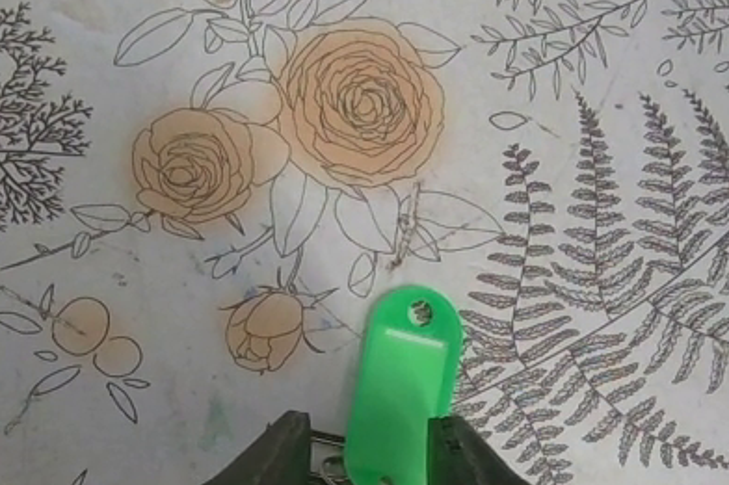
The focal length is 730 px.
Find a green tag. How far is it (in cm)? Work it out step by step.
Location: (411, 335)
Opposite edges: (357, 386), (450, 404)
Size in the image = sqrt((450 - 357)^2 + (404 - 386)^2) = 95 px
Physical size ≈ 2.2 cm
Distance from the camera = focal length * physical size / size in the image = 730 * 2.2 / 95 = 16.9 cm
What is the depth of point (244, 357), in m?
0.160
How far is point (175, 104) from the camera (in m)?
0.161
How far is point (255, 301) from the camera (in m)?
0.161
